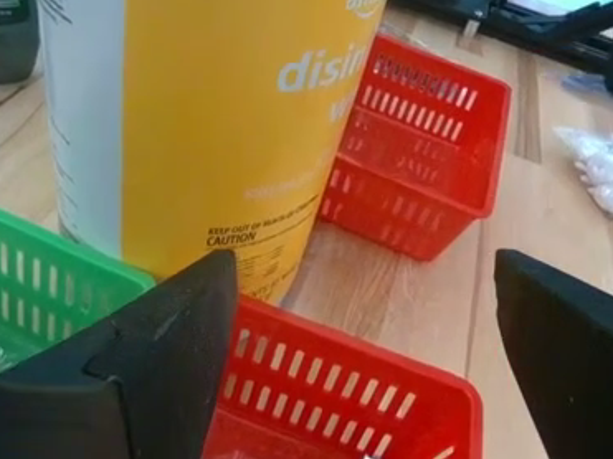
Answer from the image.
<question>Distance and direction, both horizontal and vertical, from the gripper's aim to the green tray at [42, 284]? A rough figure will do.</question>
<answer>About 118 mm to the left and 51 mm down.</answer>
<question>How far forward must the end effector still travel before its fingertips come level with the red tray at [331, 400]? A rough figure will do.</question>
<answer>65 mm along the approach axis.</answer>
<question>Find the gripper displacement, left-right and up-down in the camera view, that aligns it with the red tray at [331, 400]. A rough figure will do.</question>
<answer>About 8 mm to the left and 92 mm down.</answer>
